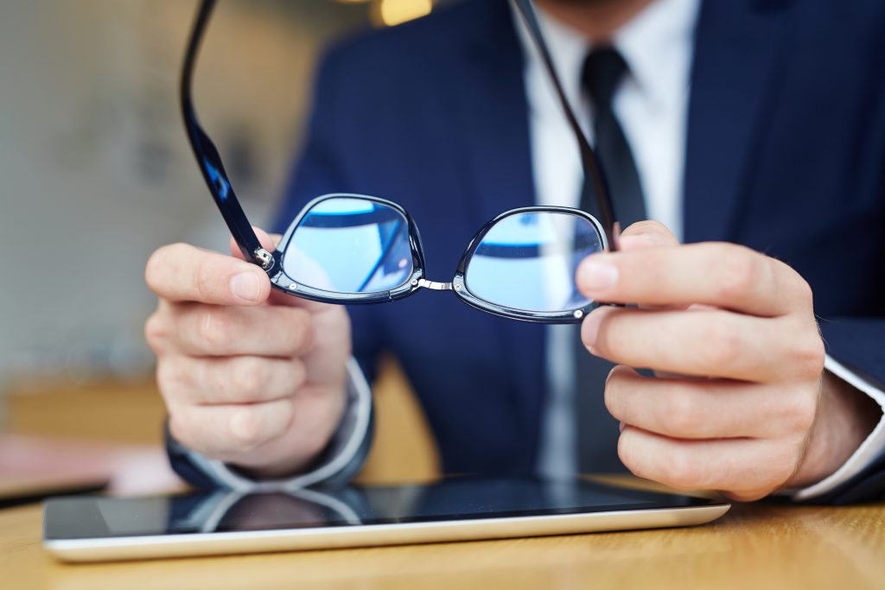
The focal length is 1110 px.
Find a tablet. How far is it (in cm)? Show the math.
Location: (352, 519)
Endpoints: (43, 529), (723, 504)
Size in pixels = sqrt((723 - 43)**2 + (529 - 504)**2) = 680 px
Actual size ~ 25.1 cm
Depth = focal length * actual size / size in pixels = 1110 * 25.1 / 680 = 41.0 cm
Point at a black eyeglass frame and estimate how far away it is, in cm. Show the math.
Location: (418, 267)
Endpoints: (281, 259), (604, 246)
Size in pixels = sqrt((604 - 281)**2 + (259 - 246)**2) = 323 px
Actual size ~ 12.7 cm
Depth = focal length * actual size / size in pixels = 1110 * 12.7 / 323 = 43.6 cm
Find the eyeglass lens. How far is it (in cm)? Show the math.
Location: (531, 261)
Endpoints: (465, 282), (601, 240)
Size in pixels = sqrt((601 - 465)**2 + (282 - 240)**2) = 142 px
Actual size ~ 5.6 cm
Depth = focal length * actual size / size in pixels = 1110 * 5.6 / 142 = 43.8 cm
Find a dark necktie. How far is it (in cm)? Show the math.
Location: (625, 213)
Endpoints: (596, 472), (614, 50)
Size in pixels = sqrt((614 - 596)**2 + (472 - 50)**2) = 422 px
Actual size ~ 25.3 cm
Depth = focal length * actual size / size in pixels = 1110 * 25.3 / 422 = 66.5 cm
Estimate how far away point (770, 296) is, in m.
0.393
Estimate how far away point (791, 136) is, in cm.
68.7
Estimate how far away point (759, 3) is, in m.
0.715
